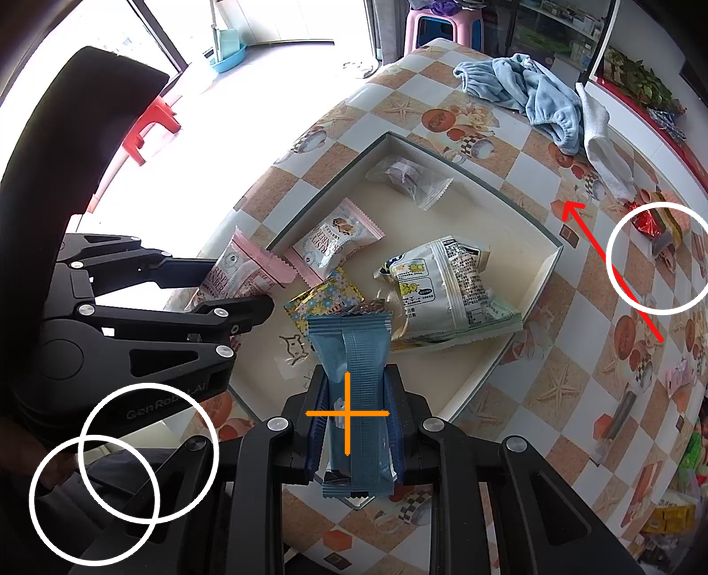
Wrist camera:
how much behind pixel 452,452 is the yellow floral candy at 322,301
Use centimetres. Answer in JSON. {"estimate_cm": 15.6}
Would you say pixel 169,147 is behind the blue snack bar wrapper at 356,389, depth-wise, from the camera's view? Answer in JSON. {"estimate": true}
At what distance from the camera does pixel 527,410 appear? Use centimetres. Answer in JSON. {"estimate_cm": 19.9}
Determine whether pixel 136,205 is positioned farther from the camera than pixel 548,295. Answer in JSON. {"estimate": true}
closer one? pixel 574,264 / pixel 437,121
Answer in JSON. {"estimate": "pixel 574,264"}
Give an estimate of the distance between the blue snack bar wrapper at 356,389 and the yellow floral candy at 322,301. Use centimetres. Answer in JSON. {"estimate_cm": 12.0}
